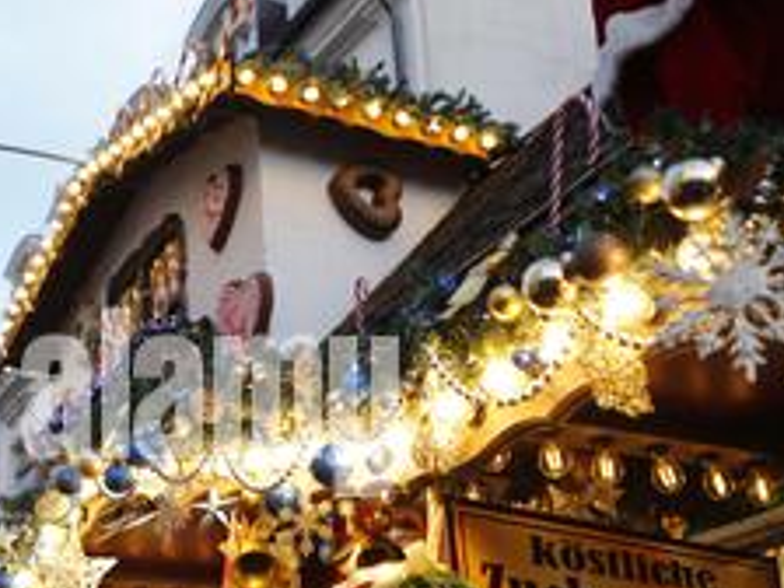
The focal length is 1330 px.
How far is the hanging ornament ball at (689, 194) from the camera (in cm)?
375.7
